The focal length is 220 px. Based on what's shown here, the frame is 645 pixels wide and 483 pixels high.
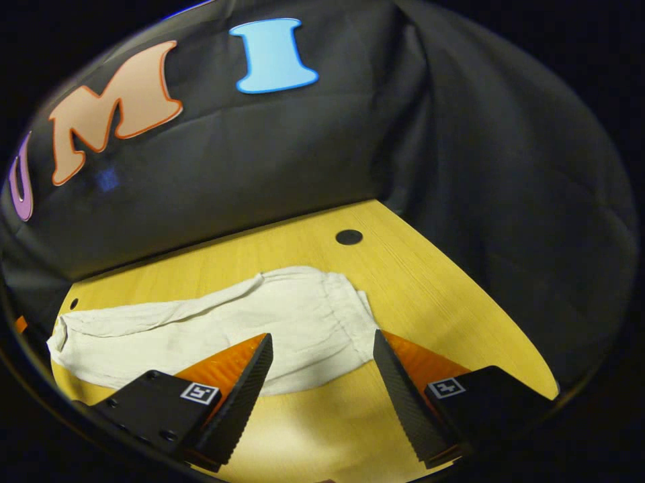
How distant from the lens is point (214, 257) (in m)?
0.414

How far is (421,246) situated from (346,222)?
177mm

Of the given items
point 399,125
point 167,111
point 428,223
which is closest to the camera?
point 167,111

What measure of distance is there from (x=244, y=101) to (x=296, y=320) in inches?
16.89

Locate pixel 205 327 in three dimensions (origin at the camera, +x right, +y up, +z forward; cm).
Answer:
(-17.1, -14.2, 25.8)

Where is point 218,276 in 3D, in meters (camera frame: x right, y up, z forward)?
(-0.192, -0.072, 0.361)

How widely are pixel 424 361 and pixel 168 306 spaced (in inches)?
15.22

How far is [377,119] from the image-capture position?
40.0 cm

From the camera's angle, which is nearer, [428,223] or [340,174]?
[340,174]

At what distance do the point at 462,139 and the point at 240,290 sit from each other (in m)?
0.614

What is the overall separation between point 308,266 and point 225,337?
18.8 centimetres

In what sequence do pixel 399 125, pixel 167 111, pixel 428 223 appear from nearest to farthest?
pixel 167 111 < pixel 399 125 < pixel 428 223

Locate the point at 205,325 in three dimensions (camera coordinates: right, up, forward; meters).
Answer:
(-0.172, -0.139, 0.263)

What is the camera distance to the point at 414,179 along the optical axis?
51.6cm

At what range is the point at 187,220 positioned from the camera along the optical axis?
0.401 m

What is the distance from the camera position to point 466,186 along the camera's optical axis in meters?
0.446

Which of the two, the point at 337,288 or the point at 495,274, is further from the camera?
the point at 495,274

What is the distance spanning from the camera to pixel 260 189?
42.0cm

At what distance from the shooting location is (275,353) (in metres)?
0.222

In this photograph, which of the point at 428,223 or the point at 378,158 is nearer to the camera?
the point at 378,158

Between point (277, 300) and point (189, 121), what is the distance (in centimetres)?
39.7

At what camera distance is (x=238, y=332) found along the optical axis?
0.251 m

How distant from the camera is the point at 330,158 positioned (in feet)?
1.402
